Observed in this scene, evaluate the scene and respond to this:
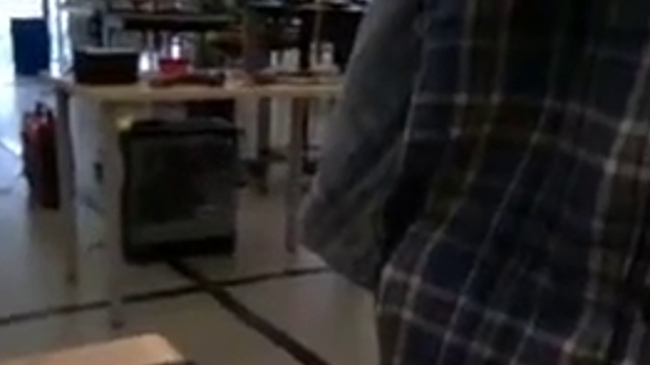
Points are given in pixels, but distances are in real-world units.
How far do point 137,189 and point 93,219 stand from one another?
365 mm

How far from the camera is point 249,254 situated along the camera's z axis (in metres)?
3.194

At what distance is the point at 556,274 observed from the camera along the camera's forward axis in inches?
14.45

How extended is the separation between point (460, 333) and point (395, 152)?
9.6 centimetres

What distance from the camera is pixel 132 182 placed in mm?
2949

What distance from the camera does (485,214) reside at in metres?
0.389

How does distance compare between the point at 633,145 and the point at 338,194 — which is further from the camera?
the point at 338,194

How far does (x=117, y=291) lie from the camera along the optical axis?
106.85 inches

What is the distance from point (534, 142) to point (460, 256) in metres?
0.065

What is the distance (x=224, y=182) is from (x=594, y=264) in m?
2.861

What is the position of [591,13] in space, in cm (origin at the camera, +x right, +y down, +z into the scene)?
(11.4, -7.1, 35.1)

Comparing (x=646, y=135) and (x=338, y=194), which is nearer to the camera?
(x=646, y=135)

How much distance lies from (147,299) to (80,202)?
0.691 metres

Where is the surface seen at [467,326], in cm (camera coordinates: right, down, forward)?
(6.9, 7.0, 38.6)

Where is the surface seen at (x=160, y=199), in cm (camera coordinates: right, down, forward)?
(-61.4, 7.0, 302.3)

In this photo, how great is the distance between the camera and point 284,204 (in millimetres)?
3713

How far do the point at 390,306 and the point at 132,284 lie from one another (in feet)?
8.359

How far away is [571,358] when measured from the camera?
14.21 inches

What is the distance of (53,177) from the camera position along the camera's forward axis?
11.781ft

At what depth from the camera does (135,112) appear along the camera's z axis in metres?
2.871
